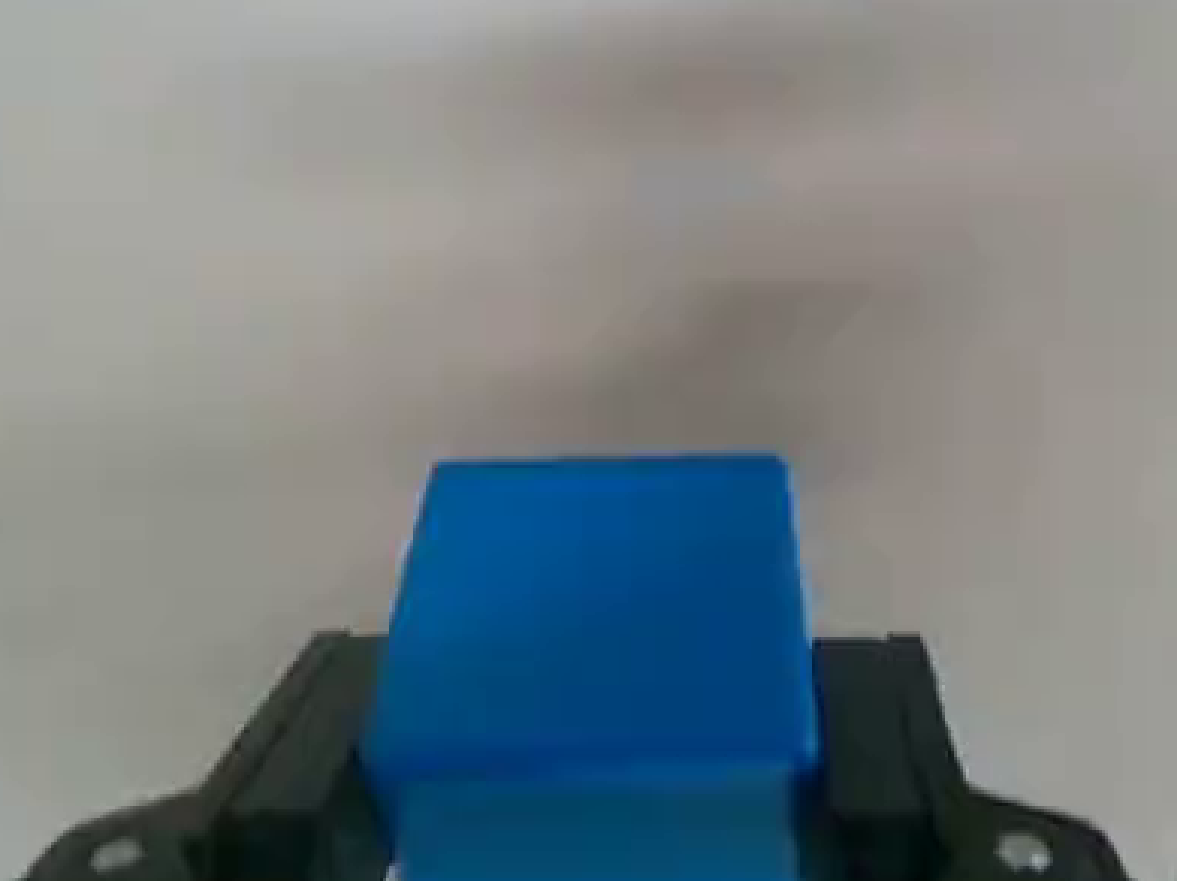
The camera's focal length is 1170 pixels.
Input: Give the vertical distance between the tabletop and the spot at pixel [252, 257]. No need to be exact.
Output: It's 0 mm up.
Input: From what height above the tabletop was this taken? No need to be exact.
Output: It's 282 mm up.
